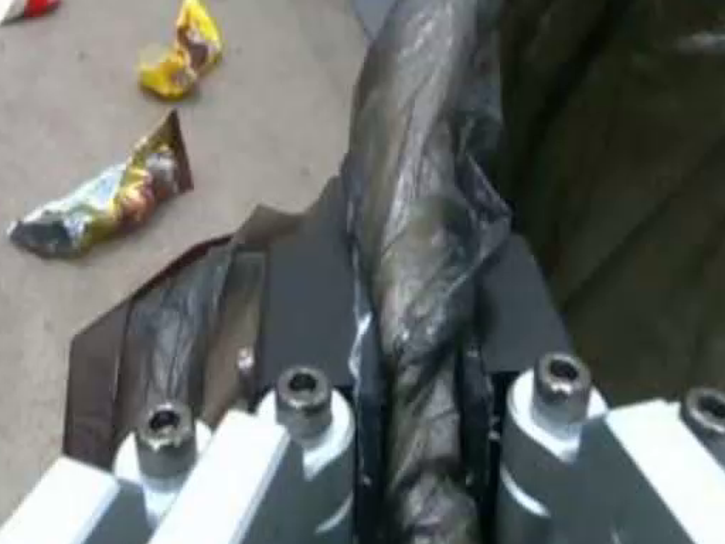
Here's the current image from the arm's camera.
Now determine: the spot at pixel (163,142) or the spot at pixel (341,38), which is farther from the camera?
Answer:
spot at pixel (341,38)
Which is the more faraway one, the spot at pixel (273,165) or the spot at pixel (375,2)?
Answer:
spot at pixel (375,2)
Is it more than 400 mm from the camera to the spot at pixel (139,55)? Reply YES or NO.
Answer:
YES.
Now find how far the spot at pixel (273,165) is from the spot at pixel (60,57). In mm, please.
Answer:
291
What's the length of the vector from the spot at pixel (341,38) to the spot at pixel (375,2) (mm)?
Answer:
71
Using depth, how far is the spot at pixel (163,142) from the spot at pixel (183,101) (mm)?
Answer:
167
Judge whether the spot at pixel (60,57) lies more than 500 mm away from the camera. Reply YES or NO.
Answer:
YES.
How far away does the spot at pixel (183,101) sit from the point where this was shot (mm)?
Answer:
853
